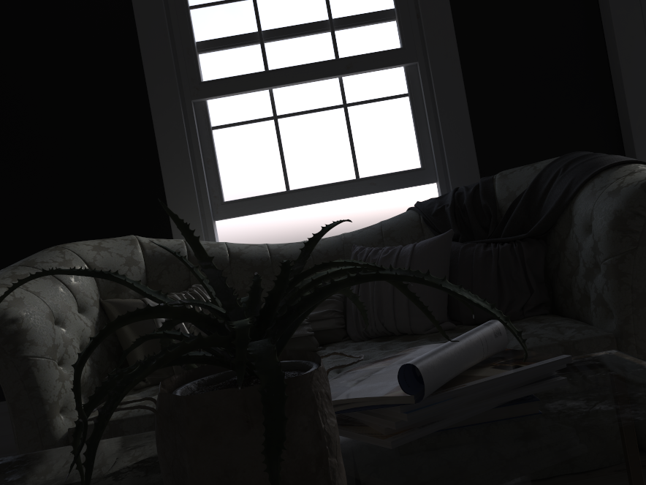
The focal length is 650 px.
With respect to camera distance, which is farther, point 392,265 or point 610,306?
point 392,265

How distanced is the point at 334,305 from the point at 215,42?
1.83 m

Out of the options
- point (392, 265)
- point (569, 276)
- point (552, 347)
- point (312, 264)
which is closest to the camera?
point (552, 347)

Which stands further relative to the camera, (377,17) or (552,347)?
(377,17)

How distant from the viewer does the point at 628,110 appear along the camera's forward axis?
12.4ft

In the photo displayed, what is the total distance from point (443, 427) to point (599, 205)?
1774 mm

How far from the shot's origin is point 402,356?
1149 mm

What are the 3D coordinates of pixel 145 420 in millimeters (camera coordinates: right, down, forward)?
(-631, 631, 2314)

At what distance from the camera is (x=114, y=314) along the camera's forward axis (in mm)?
2898

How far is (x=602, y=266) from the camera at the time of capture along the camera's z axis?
92.4 inches

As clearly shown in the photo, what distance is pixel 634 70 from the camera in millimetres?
3791

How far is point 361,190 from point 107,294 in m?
1.61

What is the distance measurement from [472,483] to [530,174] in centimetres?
246

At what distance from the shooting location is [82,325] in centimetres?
274

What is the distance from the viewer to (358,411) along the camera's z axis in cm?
93

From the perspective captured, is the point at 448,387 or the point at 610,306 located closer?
the point at 448,387

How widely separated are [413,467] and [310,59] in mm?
3324

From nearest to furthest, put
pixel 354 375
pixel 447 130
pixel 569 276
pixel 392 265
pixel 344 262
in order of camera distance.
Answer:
pixel 344 262, pixel 354 375, pixel 569 276, pixel 392 265, pixel 447 130

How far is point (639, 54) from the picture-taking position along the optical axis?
12.4 ft

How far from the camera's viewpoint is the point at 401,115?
3.92m

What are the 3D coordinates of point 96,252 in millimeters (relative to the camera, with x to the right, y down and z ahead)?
(-1057, 45, 3054)

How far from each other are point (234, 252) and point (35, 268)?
3.14ft

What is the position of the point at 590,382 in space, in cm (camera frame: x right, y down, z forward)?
(47, 25, 113)
